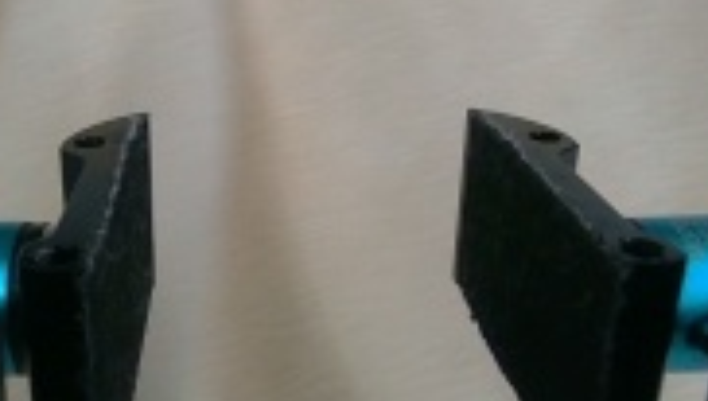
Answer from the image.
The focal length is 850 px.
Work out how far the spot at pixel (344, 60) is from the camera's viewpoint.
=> roughly 21.1 centimetres
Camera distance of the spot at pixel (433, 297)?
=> roughly 18.4 centimetres
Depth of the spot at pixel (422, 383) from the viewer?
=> roughly 17.6 centimetres
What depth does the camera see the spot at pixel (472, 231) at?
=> roughly 11.5 centimetres
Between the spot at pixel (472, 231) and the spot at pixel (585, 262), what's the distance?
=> roughly 3.4 centimetres
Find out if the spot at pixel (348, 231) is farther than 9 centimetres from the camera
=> yes
